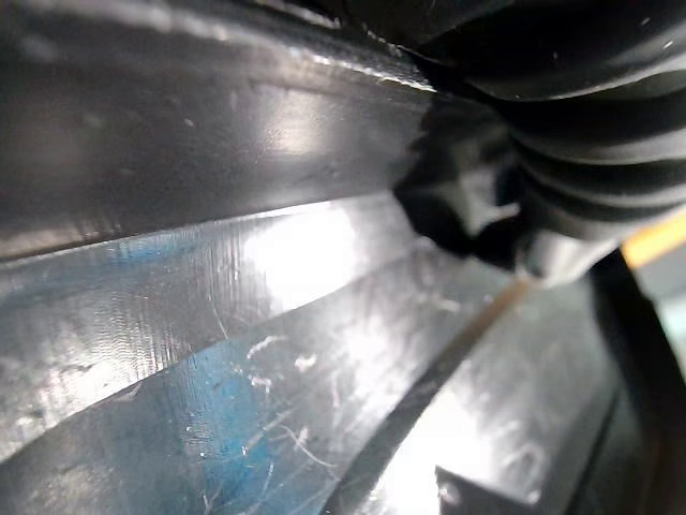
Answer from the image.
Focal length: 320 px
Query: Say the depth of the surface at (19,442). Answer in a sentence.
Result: The camera is separated from the surface at (19,442) by 4.9 centimetres.
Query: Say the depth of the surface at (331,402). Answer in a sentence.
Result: The camera is separated from the surface at (331,402) by 8.0 centimetres.
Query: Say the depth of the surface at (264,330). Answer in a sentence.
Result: The camera is separated from the surface at (264,330) by 7.6 centimetres.
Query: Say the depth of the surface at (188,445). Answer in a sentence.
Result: The camera is separated from the surface at (188,445) by 6.1 centimetres.
